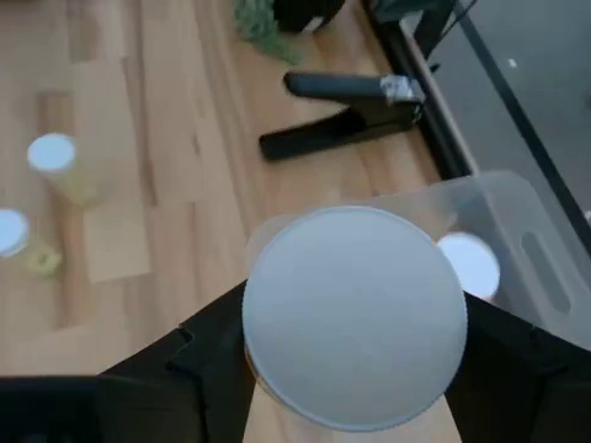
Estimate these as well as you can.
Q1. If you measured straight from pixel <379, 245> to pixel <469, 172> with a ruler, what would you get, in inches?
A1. about 11.0 inches

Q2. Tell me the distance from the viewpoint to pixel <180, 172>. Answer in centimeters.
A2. about 32.4 centimeters

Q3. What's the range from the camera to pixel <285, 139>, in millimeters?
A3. about 336 millimeters

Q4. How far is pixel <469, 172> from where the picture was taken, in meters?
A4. about 0.336 meters

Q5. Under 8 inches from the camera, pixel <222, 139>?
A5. no

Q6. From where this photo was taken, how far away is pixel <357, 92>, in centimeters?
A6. about 29.5 centimeters

